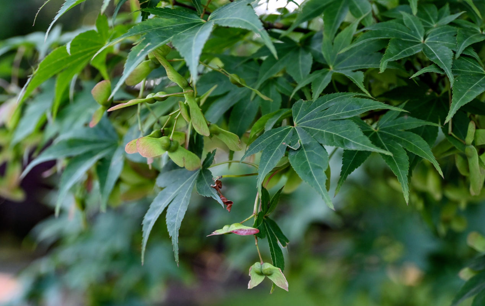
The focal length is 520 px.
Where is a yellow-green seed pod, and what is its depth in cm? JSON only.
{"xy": [184, 157], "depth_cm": 24.0}
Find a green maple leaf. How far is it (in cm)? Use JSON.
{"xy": [315, 136], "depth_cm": 22.8}
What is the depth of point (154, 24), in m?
0.223
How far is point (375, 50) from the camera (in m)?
0.254
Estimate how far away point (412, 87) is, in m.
0.265
